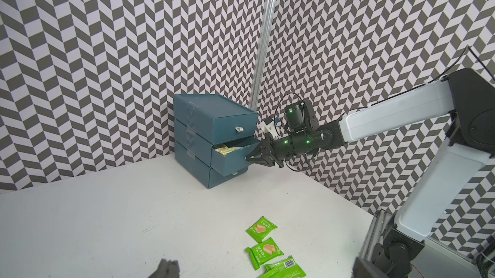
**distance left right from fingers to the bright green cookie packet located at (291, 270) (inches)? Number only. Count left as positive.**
-3.1

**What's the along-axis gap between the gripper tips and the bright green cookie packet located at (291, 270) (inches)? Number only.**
8.0

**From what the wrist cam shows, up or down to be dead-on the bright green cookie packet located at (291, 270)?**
down

